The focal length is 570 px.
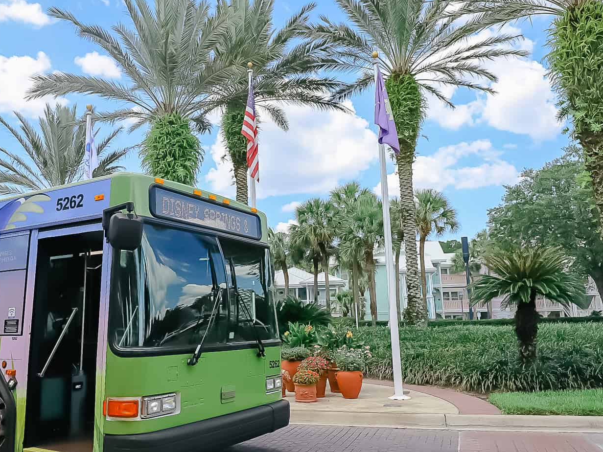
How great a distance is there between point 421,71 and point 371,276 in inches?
744

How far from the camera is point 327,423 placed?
9.33 metres

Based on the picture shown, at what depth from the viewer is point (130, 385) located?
4.83m

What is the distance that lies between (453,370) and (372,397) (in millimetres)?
2369

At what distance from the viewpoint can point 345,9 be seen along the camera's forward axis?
19434mm

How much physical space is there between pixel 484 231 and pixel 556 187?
42.7 metres

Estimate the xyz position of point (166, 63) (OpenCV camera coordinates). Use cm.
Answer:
(-411, -494, 1690)

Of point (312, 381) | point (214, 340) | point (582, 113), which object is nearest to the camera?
point (214, 340)

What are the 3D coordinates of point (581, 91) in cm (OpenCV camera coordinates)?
(699, -340, 1487)

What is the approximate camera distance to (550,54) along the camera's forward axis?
15490 mm

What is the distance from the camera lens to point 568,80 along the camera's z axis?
1507cm

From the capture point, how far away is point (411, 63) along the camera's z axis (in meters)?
20.4

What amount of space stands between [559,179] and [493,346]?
2484 cm

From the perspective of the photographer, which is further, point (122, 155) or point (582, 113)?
point (122, 155)

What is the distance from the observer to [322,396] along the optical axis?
1108 centimetres

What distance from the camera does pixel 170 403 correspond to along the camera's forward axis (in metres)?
5.08

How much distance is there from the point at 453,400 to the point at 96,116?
16.0m

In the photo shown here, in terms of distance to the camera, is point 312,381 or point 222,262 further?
point 312,381

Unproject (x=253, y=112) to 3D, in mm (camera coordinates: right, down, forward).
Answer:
(-1248, -2915, 14413)

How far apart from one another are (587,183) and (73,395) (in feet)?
44.2

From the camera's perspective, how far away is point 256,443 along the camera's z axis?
760cm

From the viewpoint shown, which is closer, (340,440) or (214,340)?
(214,340)

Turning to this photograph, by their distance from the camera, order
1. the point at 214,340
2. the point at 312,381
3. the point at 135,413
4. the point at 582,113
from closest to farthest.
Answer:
the point at 135,413 < the point at 214,340 < the point at 312,381 < the point at 582,113
